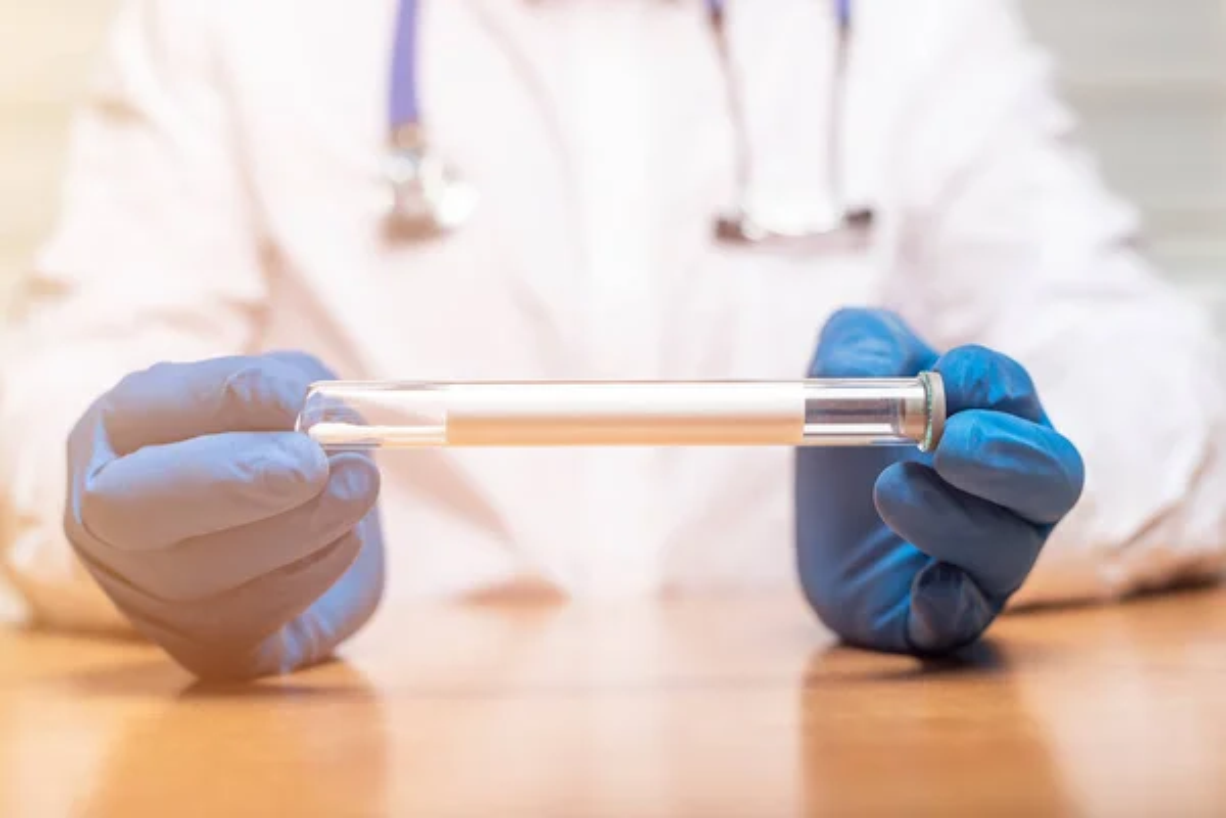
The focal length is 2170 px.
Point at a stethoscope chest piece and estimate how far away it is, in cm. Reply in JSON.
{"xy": [423, 191], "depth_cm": 88.6}
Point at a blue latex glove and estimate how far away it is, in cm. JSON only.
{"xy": [928, 506], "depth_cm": 60.1}
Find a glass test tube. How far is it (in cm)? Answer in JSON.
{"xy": [624, 410], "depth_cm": 57.2}
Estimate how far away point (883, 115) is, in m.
0.945
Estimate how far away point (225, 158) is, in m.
0.907
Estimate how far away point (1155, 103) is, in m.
1.186
